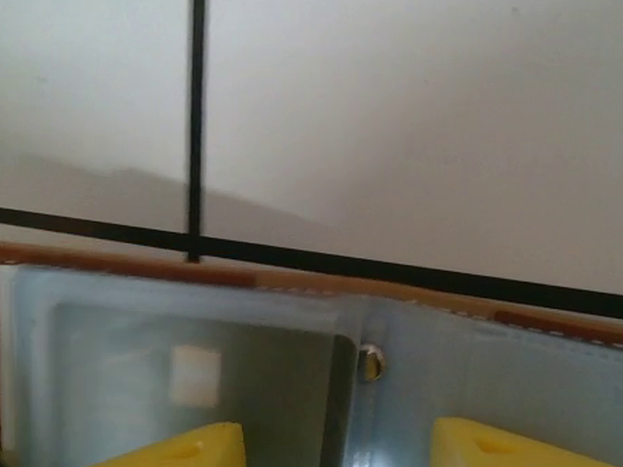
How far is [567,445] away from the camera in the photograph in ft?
0.273

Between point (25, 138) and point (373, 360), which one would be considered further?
point (25, 138)

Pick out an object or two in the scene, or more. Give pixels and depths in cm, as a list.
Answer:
- snap (369,360): 9.4 cm

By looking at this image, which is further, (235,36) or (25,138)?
(25,138)

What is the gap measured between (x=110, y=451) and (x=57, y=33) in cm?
9.0

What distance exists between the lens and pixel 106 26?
0.114m

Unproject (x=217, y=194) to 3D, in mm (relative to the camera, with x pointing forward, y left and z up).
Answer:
(109, 19, 8)

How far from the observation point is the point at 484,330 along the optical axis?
0.287ft

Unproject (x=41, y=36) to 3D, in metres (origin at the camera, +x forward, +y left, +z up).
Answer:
(0.120, 0.059, 0.043)

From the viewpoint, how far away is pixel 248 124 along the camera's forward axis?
4.12 inches

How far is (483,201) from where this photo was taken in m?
0.090

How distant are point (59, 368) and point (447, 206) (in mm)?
83

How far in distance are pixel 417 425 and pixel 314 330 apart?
0.080 ft

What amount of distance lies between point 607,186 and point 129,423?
0.099 meters

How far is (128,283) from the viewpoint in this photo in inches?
4.16

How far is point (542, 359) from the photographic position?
84mm

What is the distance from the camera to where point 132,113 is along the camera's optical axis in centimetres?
11.4
